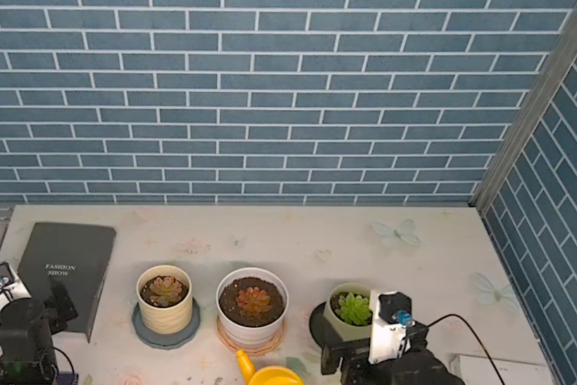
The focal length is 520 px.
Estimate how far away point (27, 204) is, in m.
1.260
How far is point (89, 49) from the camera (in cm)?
96.7
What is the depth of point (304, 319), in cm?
103.2
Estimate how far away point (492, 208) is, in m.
1.243
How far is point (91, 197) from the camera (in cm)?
126.0
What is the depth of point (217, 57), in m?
0.977
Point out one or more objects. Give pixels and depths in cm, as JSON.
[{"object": "red succulent", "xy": [255, 301], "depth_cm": 93.5}, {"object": "pink-green succulent", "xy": [160, 290], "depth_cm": 97.1}, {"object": "cream ribbed plant pot", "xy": [164, 291], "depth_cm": 96.9}, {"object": "grey-blue saucer", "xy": [163, 341], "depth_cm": 99.1}]
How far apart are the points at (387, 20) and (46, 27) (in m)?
0.614
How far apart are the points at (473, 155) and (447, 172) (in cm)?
6.6
